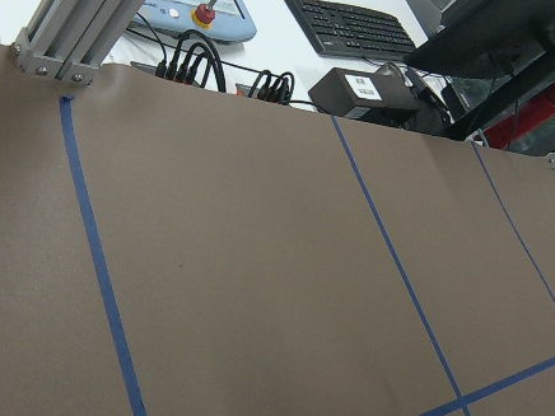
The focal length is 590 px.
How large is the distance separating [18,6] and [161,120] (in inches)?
10.23

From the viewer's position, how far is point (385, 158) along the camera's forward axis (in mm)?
855

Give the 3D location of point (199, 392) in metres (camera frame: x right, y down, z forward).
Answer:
(-0.060, 0.142, 0.458)

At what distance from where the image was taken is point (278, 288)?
0.573 m

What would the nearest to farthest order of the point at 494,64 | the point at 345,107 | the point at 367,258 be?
the point at 367,258
the point at 345,107
the point at 494,64

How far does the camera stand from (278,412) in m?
0.498

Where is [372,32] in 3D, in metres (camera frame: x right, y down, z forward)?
(0.213, -0.394, 1.317)

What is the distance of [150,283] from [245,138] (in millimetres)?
239

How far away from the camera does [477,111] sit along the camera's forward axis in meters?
1.193

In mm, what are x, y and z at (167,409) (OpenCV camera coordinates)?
(-80, 146, 434)

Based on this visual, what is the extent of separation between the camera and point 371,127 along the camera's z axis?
0.872 meters

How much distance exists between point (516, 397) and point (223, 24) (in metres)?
0.658

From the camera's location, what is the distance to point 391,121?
1.090m

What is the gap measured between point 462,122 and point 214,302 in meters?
0.866

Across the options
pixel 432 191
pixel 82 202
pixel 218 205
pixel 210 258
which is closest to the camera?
pixel 82 202

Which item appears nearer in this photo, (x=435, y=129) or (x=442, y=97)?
(x=435, y=129)

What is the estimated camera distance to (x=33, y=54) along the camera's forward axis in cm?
48.5

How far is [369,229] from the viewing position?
2.406ft

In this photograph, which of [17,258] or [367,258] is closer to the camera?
[17,258]

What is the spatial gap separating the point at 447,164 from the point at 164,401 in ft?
2.283

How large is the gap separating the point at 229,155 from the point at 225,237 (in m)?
0.107

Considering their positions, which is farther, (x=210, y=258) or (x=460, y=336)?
(x=460, y=336)

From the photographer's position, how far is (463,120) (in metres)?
1.214
